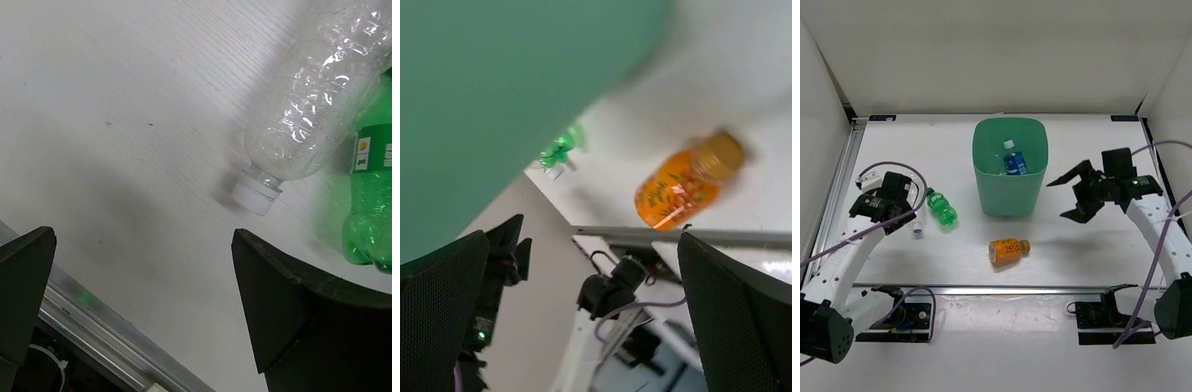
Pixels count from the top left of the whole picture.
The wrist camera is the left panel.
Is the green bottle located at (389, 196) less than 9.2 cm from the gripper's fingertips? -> No
